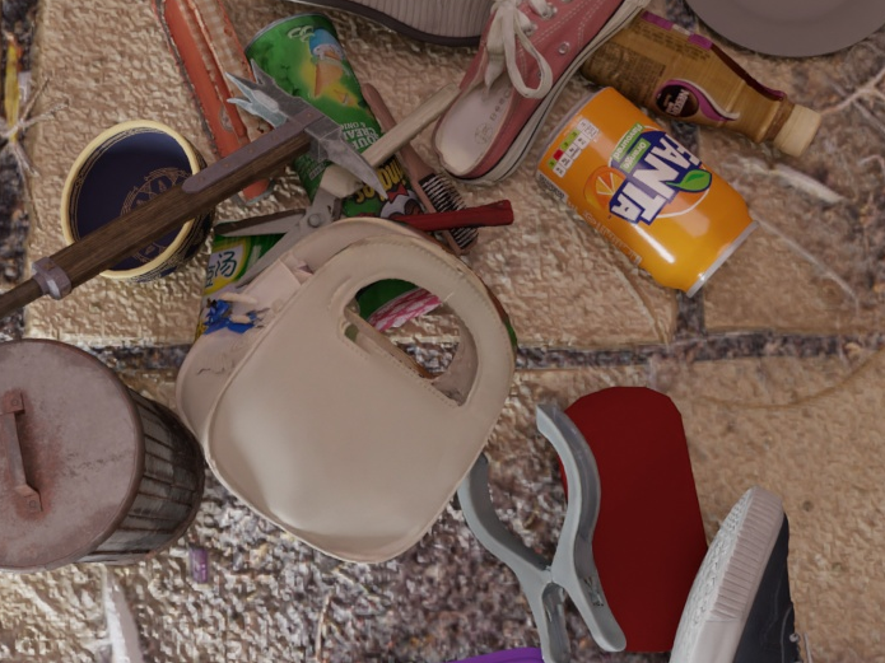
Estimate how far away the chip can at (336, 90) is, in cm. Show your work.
Edges: (259, 31), (414, 320)
Physical span parallel to the image plane ≈ 23.0 cm
Span in pixels = √((414 - 259)² + (320 - 31)²) = 328 px
Focal length ≈ 1170 px
Depth = focal length · physical span / span in pixels = 1170 · 23.0 / 328 = 82.0 cm
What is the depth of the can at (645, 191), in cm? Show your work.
Edges: (564, 120), (724, 262)
Physical span parallel to the image plane ≈ 14.6 cm
Span in pixels = √((724 - 564)² + (262 - 120)²) = 214 px
Depth = focal length · physical span / span in pixels = 1170 · 14.6 / 214 = 79.8 cm
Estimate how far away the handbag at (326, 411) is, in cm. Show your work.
Edges: (433, 240), (260, 515)
Physical span parallel to the image plane ≈ 20.7 cm
Span in pixels = √((433 - 260)² + (515 - 240)²) = 325 px
Depth = focal length · physical span / span in pixels = 1170 · 20.7 / 325 = 74.5 cm
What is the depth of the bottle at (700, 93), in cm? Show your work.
Edges: (608, 39), (811, 140)
Physical span parallel to the image plane ≈ 15.8 cm
Span in pixels = √((811 - 608)² + (140 - 39)²) = 227 px
Depth = focal length · physical span / span in pixels = 1170 · 15.8 / 227 = 81.4 cm
